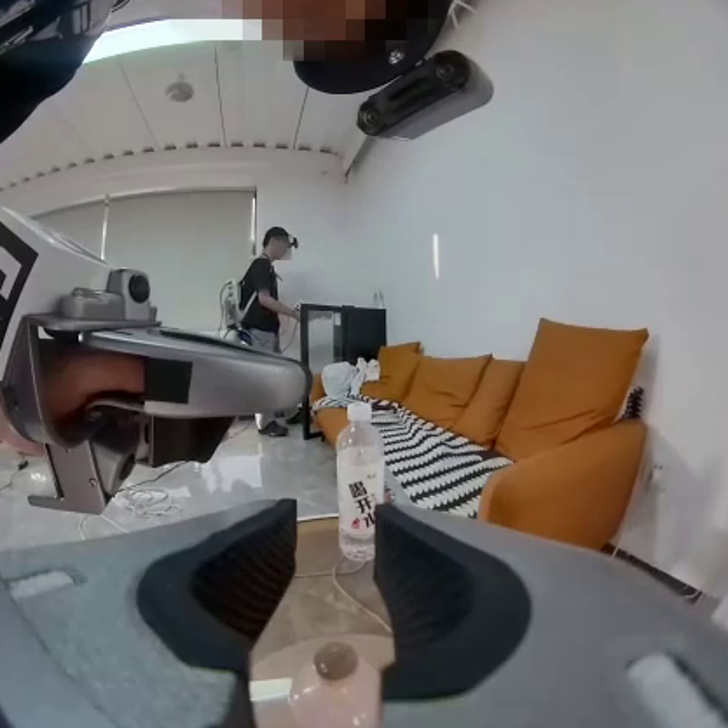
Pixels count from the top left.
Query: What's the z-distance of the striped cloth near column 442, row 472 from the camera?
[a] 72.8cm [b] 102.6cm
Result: a
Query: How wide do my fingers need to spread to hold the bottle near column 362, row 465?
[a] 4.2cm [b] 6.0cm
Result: b
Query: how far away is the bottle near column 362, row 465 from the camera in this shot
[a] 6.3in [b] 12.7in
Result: b
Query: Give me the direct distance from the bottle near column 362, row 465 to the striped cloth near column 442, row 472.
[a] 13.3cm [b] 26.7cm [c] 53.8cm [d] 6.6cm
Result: c
